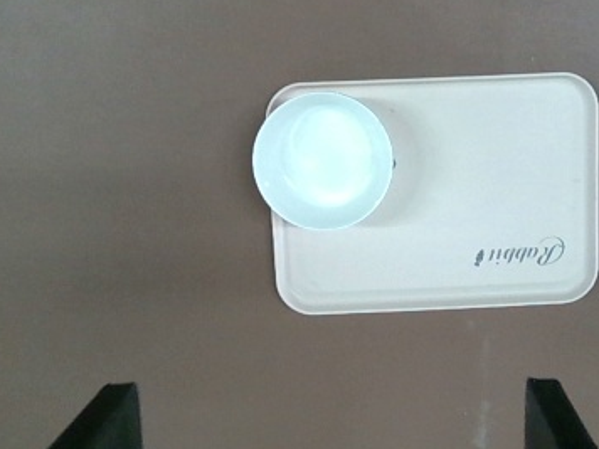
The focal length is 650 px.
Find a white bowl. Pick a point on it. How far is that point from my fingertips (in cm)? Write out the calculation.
Where the fingertips would meet: at (336, 393), depth ≈ 16.4 cm
White bowl: at (322, 152), depth ≈ 58.8 cm
Ahead = object depth - fingertip depth = 58.8 - 16.4 = 42.4 cm
Right of the fingertips ≈ -3.9 cm
Down from the fingertips ≈ -5.7 cm
Straight-line distance = √(ahead² + right² + down²) = √(42.4² + (-3.9)² + (-5.7)²) = 43.0 cm
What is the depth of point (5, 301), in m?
0.62
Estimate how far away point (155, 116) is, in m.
0.60
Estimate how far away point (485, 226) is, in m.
0.62
